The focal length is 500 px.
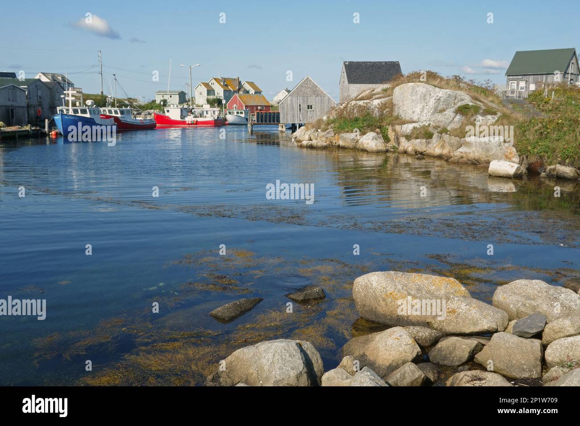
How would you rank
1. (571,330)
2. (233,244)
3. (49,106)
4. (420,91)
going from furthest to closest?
(49,106) > (420,91) > (233,244) > (571,330)

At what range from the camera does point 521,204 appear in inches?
706

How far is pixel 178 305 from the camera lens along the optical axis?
28.9 ft

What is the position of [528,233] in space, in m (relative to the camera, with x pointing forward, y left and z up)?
(13.79, -6.53, -0.57)

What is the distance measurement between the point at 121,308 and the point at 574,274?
29.5 feet

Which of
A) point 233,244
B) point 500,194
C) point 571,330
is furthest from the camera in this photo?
point 500,194

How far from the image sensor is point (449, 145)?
34.2 metres

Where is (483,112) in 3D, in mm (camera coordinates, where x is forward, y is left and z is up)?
(34750, -13380, 6913)

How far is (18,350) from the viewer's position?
7246mm

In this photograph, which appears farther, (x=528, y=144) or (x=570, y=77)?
(x=570, y=77)

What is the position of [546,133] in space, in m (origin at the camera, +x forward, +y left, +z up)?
(25.98, -13.25, 4.09)

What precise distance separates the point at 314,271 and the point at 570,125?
20.0 metres

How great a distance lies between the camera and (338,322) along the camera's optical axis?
8320mm

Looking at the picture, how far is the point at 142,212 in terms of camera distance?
16422mm

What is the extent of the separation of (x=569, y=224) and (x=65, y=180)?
69.3 ft

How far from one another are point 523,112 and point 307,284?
31.0 m

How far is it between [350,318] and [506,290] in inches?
105

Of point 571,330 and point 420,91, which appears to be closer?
point 571,330

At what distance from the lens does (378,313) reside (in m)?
8.37

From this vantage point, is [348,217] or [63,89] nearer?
[348,217]

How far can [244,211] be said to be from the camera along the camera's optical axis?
16.7 m

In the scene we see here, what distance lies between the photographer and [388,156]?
3656cm
